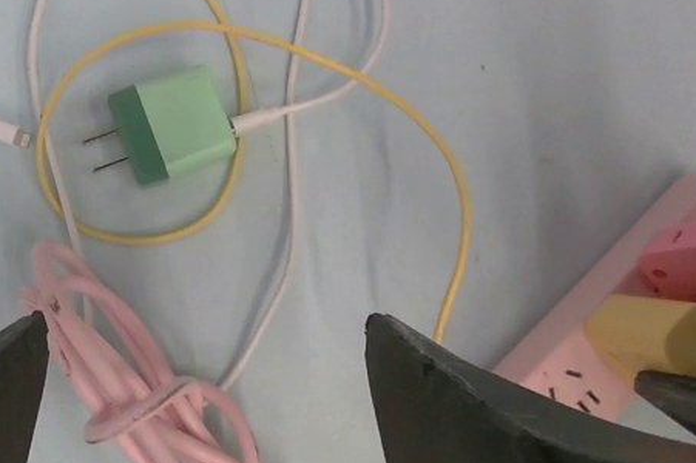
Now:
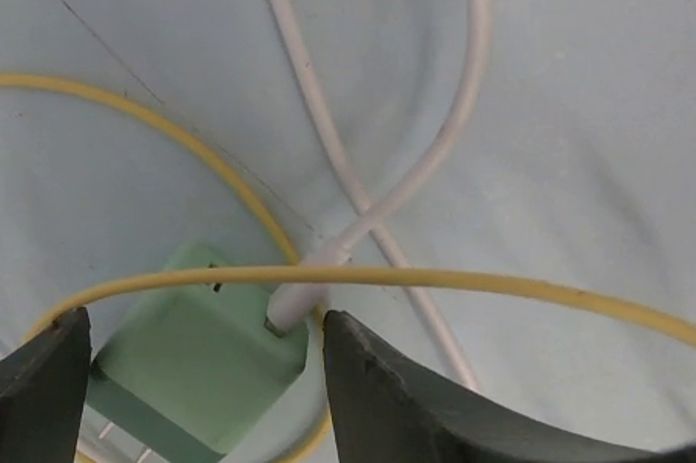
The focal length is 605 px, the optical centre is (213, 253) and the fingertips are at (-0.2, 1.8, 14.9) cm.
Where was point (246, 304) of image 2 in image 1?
[224, 105]
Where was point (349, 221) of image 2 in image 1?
[279, 105]
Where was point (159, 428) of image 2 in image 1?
[143, 140]
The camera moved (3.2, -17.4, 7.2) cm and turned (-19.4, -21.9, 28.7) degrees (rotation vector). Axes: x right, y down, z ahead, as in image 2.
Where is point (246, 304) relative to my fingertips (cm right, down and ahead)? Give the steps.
Same point in image 1: (224, 105)
Lens distortion: small
With the camera's turn undone = (224, 105) rotated by (19.4, 21.9, -28.7) degrees = (329, -201)
Shift in y = -201 − 304 = -505 px
Pixels from centre = -201 − 253 = -454 px
Depth = (focal length × move down − pixels from centre × move ahead) ÷ shift = (605 × (-17.4) − (-454) × 7.2) ÷ (-505) = (-10527 − (-3268.8)) ÷ (-505) = -7258.2 ÷ (-505) = 14.4 cm
Right of the camera = (x − centre x) × depth ÷ focal length = (246 − 213) × 14.4 ÷ 605 = 0.8 cm
Down from the camera = (y − centre y) × depth ÷ focal length = (304 − 253) × 14.4 ÷ 605 = 1.2 cm
From the fingertips = (right, down, depth) − fingertips = (0.8, 1.2, 14.4) − (-0.2, 1.8, 14.9) = (1.0, -0.6, -0.5) cm
Between the fingers? yes
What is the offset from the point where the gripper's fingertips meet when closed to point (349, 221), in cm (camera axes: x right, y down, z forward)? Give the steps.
Same point in image 1: (279, 105)
Lens distortion: small
With the camera's turn undone = (279, 105) rotated by (19.4, 21.9, -28.7) degrees = (393, -253)
Shift in y = -253 − 221 = -474 px
Pixels from centre = -253 − 253 = -506 px
Depth = (focal length × move down − pixels from centre × move ahead) ÷ shift = (605 × (-17.4) − (-506) × 7.2) ÷ (-474) = (-10527 − (-3643.2)) ÷ (-474) = -6883.8 ÷ (-474) = 14.5 cm
Right of the camera = (x − centre x) × depth ÷ focal length = (349 − 213) × 14.5 ÷ 605 = 3.3 cm
Down from the camera = (y − centre y) × depth ÷ focal length = (221 − 253) × 14.5 ÷ 605 = -0.8 cm
From the fingertips = (right, down, depth) − fingertips = (3.3, -0.8, 14.5) − (-0.2, 1.8, 14.9) = (3.5, -2.6, -0.4) cm
Between the fingers? no
